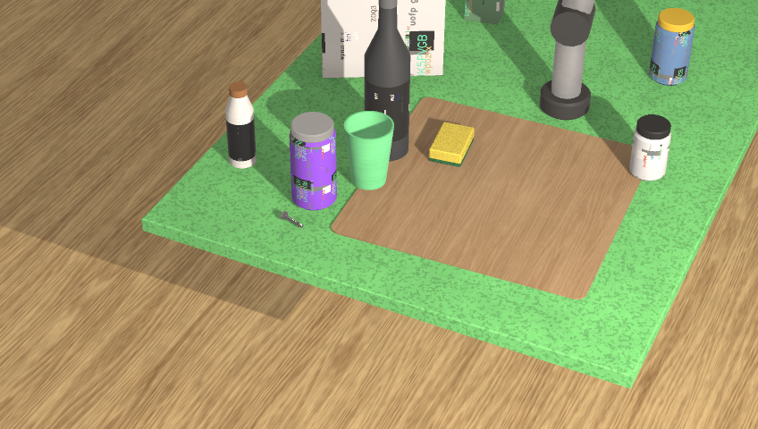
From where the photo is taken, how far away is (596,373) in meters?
2.191

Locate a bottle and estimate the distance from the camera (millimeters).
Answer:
(240, 127), 2494 millimeters

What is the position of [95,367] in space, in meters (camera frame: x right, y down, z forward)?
(-0.651, 0.351, 3.467)

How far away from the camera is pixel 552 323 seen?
7.379 ft

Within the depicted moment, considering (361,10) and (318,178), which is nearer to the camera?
(318,178)

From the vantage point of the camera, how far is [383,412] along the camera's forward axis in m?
3.361

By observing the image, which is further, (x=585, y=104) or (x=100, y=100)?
(x=100, y=100)

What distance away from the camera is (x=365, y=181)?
2.485 m

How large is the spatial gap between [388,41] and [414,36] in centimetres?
29.1

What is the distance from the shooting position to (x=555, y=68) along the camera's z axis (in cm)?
263.1

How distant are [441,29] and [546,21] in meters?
0.302

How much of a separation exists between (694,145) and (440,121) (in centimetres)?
44.0

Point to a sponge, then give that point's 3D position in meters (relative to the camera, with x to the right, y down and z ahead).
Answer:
(451, 144), at (0.123, -0.119, 2.555)

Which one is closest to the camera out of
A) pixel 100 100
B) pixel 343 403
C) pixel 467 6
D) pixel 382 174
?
pixel 382 174

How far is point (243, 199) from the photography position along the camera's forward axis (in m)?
2.479

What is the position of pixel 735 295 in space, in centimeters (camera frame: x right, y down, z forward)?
(86.6, 19.7, 367.4)

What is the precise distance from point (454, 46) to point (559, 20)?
1.130 feet

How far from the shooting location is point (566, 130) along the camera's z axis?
8.642ft

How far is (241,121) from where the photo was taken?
248.8cm
